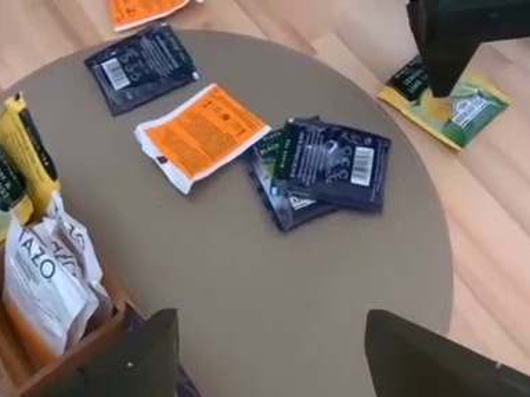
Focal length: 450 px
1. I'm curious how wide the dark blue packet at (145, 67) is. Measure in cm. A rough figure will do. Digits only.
7
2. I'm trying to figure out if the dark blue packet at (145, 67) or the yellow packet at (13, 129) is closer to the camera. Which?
yellow packet
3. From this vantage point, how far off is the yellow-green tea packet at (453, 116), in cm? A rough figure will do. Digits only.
32
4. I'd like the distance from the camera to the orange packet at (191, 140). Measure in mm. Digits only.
323
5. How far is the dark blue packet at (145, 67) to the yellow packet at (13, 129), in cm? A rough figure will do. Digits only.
13
